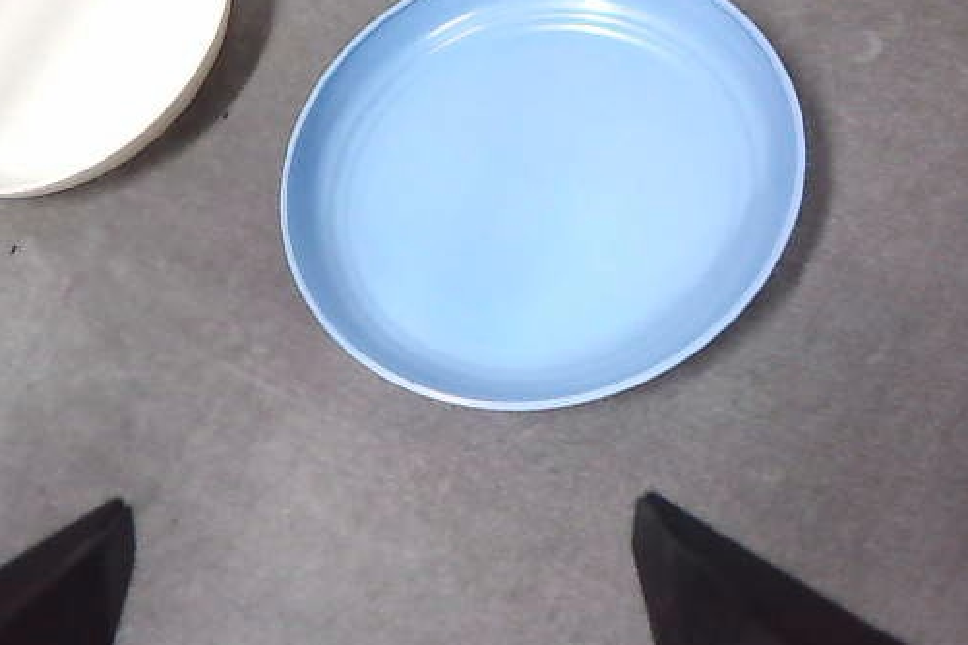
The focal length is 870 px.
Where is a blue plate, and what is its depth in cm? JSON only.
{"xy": [544, 177], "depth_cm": 35.7}
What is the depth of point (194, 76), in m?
0.403
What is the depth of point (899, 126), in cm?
32.9
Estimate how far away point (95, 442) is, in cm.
37.5
